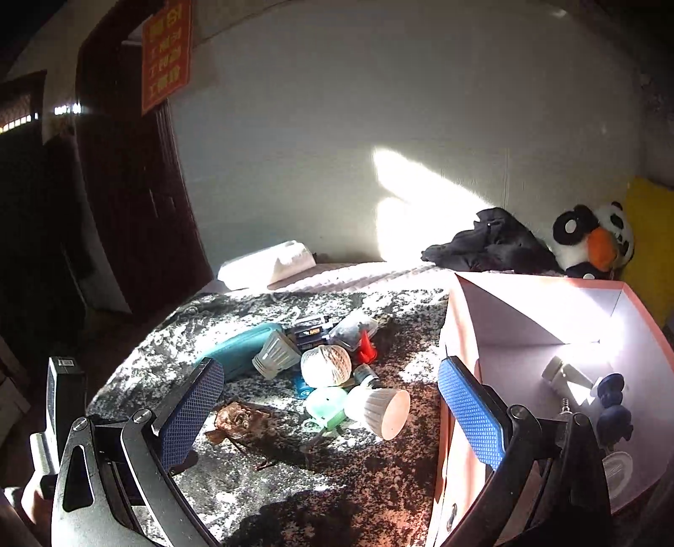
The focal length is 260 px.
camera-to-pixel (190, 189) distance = 77cm
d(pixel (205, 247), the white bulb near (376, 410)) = 87cm
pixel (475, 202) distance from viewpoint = 56cm
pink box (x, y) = (463, 333)
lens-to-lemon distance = no lemon in view
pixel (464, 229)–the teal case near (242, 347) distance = 59cm
